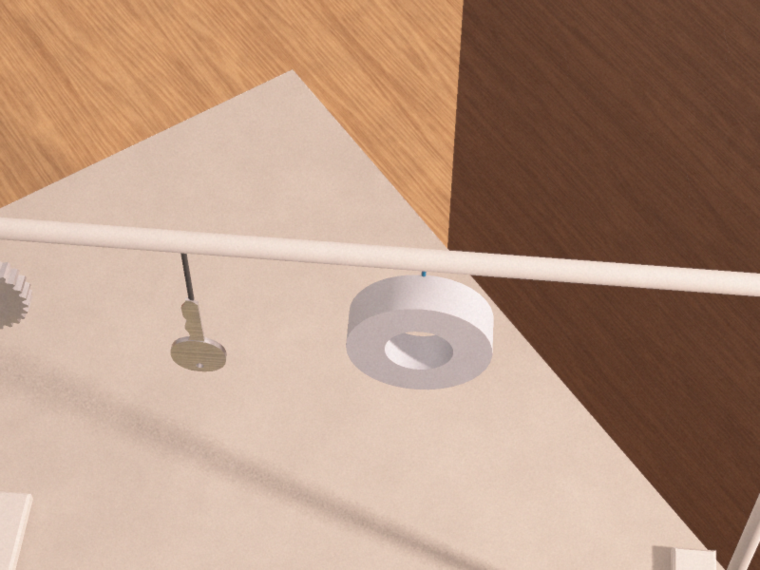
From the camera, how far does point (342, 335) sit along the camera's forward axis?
1.184 metres

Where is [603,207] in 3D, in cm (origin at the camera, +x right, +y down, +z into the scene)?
(20.2, -7.0, 139.2)

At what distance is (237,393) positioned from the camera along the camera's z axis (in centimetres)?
115.3

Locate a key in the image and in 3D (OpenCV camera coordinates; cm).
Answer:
[197,345], at (-9.0, 3.0, 76.0)

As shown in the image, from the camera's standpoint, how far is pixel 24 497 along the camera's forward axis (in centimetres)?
108.9

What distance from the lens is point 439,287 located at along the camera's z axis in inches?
27.42

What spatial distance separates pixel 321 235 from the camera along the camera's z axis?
1.241m

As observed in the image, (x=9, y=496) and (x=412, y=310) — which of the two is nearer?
(x=412, y=310)

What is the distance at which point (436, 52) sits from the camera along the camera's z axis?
104.31 inches

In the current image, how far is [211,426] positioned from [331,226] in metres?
0.205

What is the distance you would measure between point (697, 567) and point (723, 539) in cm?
45.4

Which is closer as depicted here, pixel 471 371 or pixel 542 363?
pixel 471 371

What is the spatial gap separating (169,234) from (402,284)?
0.107 metres

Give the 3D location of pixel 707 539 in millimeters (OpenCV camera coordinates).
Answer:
(324, 252, 1525)

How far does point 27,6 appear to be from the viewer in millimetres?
2712

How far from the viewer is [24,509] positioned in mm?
1084

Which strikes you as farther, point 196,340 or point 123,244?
point 196,340

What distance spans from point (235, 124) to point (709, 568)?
21.37 inches
